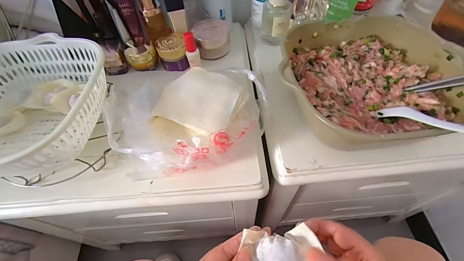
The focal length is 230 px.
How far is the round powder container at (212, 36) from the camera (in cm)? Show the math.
Opposite edges: (209, 18), (209, 59)
Real size ≈ 7.8 cm
Apparent size = 59 - 18 = 41 px
Distance from the camera = focal length × real size / apparent size = 230 × 7.8 / 41 = 43.8 cm
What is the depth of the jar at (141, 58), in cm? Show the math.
Opposite edges: (124, 55), (157, 55)
Real size ≈ 5.9 cm
Apparent size = 157 - 124 = 33 px
Distance from the camera = focal length × real size / apparent size = 230 × 5.9 / 33 = 41.1 cm
